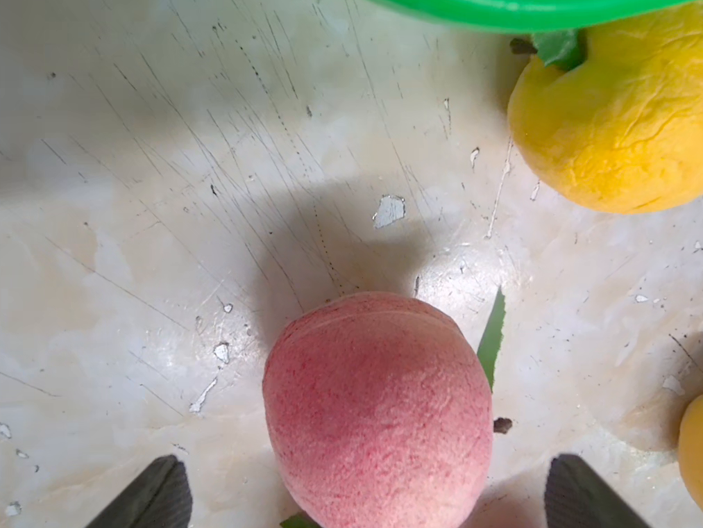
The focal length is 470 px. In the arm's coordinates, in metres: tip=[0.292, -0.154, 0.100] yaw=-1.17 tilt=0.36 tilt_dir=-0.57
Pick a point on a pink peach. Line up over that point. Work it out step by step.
Pink peach: at (379, 421)
Going straight down, the gripper lands at: (317, 376)
Offset right in the picture ≈ 0.014 m
Offset up in the picture ≈ -0.006 m
Picture right, in the arm's axes = (cos(yaw), sin(yaw)) = (cos(-1.17), sin(-1.17)) = (0.390, -0.921)
Picture up, in the arm's axes = (-sin(yaw), cos(yaw)) = (0.921, 0.390)
Move = offset right * picture right + offset up * picture up = 0.014 * (0.390, -0.921) + (-0.006) * (0.921, 0.390) = (0.000, -0.015) m
Target = tip + move = (0.292, -0.154) + (0.000, -0.015) = (0.292, -0.169) m
Length of the move = sqrt(0.000^2 + (-0.015)^2) = 0.015 m
Lined up before the move (within 0.02 m)? 0.015 < 0.02, so yes
